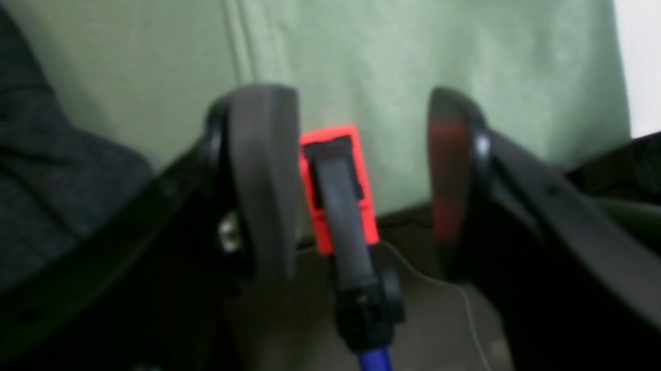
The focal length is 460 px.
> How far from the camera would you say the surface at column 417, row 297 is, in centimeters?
~98.3 cm
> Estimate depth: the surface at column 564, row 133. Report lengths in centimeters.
~20.7 cm
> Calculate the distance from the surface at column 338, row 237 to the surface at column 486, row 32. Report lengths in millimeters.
~116 mm
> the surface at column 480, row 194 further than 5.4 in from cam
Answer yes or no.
no
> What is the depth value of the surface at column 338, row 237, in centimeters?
~17.9 cm
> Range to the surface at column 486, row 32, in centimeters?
~20.4 cm
